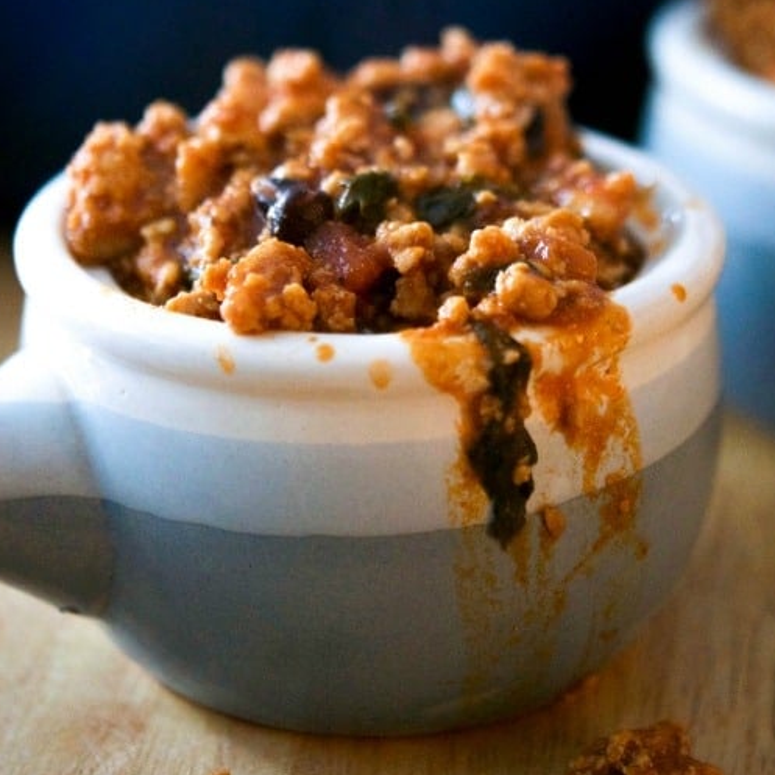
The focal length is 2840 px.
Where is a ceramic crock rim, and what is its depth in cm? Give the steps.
Pixel: (300, 356)
Opposite edges: (44, 312), (718, 262)
Size in the image = √((718 - 44)² + (312 - 262)²) = 676 px
Physical size ≈ 10.8 cm
Depth = focal length · physical size / size in the image = 2840 · 10.8 / 676 = 45.4 cm
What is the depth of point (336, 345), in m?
0.44
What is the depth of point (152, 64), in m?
0.62
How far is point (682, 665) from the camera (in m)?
0.50
